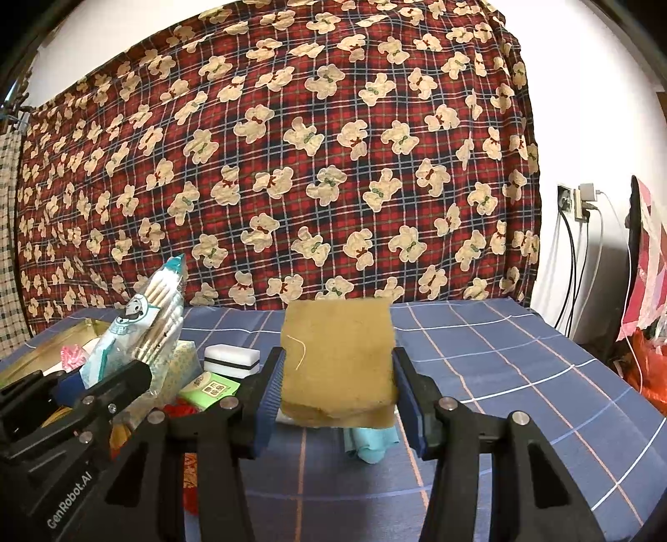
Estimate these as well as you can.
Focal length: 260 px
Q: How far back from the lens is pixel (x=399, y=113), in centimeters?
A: 40.4 centimeters
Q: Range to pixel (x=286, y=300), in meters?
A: 0.508 meters
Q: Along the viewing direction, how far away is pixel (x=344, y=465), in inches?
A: 6.6 inches
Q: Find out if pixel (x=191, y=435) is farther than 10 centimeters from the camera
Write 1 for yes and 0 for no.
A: 0
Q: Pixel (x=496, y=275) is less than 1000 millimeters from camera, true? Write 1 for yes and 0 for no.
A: 1
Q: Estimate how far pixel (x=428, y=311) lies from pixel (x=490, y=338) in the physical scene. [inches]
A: 5.5 inches
